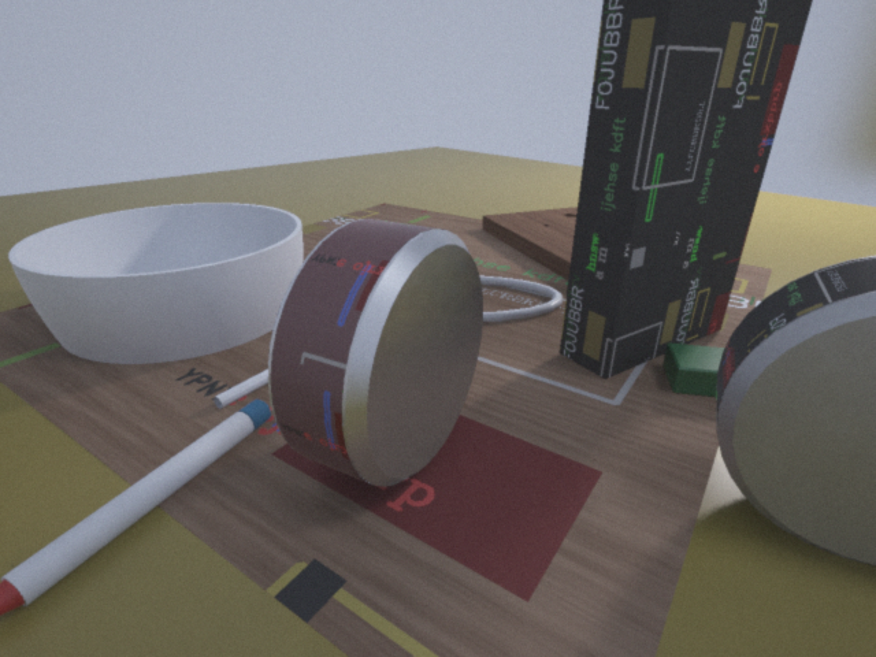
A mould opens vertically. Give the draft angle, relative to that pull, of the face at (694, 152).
Around 0 degrees
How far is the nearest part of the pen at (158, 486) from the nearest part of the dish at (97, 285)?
Around 62 mm
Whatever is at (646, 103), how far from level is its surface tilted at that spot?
Around 89 degrees
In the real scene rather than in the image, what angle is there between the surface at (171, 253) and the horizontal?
Around 78 degrees
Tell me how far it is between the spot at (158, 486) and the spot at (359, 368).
Around 87 mm
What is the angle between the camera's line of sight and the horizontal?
Around 26 degrees
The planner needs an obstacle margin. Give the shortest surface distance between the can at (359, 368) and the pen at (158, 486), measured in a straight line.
Around 35 mm
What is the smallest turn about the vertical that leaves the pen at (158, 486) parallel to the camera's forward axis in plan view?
Around 26 degrees
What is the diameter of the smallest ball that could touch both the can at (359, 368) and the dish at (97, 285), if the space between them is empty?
Around 89 mm
